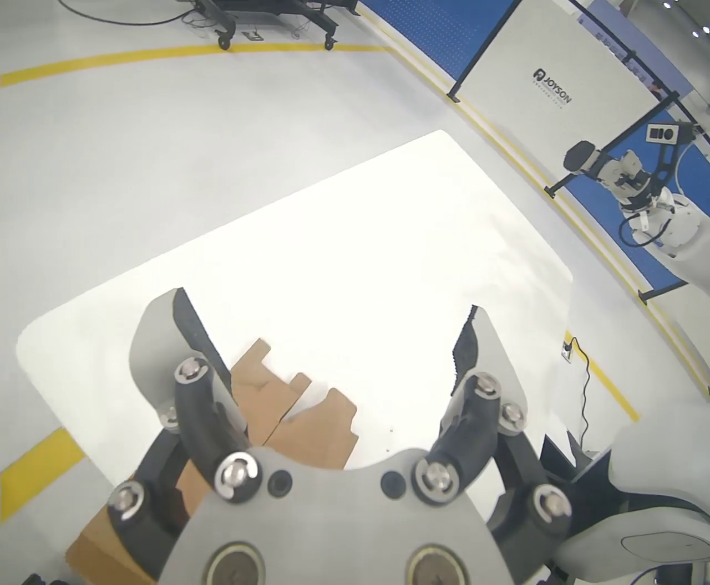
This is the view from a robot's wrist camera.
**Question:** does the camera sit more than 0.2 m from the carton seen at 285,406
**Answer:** Yes.

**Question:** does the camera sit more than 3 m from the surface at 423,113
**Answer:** No.

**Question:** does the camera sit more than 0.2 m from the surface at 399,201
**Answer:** Yes.

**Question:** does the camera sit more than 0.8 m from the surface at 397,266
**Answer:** No.

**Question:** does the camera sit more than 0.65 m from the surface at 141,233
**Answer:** Yes.

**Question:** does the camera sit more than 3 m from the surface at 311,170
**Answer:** No.

